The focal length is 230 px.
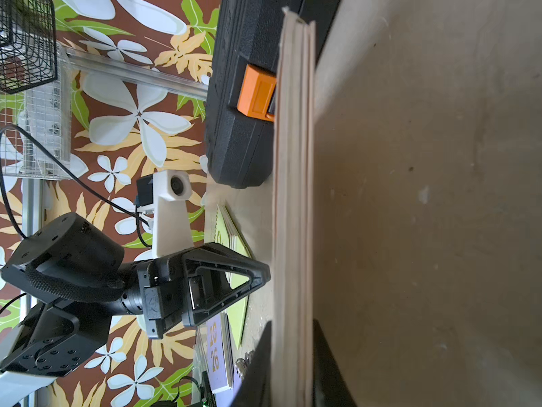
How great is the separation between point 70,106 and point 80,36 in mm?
150

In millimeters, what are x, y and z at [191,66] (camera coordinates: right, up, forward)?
(-208, 342, 630)

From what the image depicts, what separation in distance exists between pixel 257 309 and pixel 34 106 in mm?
573

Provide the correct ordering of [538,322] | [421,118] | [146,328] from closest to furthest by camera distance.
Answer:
1. [538,322]
2. [421,118]
3. [146,328]

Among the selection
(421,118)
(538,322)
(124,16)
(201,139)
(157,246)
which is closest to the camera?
(538,322)

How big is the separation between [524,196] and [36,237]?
36.5 cm

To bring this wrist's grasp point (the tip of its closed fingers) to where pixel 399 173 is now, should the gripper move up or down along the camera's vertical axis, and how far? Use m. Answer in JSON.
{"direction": "up", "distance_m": 0.066}

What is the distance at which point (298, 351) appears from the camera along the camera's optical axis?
6.6cm

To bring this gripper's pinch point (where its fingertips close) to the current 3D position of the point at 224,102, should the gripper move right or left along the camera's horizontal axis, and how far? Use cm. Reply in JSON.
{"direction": "left", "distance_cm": 5.2}

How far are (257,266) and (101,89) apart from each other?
2.364ft

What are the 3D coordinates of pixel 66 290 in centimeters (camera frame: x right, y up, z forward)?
(-19.0, -7.6, 23.2)

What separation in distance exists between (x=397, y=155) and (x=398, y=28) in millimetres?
69

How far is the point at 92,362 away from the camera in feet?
2.342

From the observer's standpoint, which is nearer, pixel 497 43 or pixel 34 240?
pixel 497 43

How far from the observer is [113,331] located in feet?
2.397

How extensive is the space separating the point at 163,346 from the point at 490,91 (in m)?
0.961

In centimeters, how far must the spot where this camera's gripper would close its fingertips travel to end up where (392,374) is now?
7.4

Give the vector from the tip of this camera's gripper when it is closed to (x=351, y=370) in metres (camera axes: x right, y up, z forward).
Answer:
(0.046, -0.054, 0.054)

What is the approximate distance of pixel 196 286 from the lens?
0.746 ft

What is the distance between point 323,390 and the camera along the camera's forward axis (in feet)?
0.197

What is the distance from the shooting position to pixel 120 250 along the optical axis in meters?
0.274

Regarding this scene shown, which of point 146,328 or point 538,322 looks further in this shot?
point 146,328

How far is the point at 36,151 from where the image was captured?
53.0 cm

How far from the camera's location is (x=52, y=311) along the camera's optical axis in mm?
251

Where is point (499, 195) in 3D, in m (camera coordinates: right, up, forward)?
(0.090, 0.003, 0.082)

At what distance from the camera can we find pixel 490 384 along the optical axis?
83 millimetres
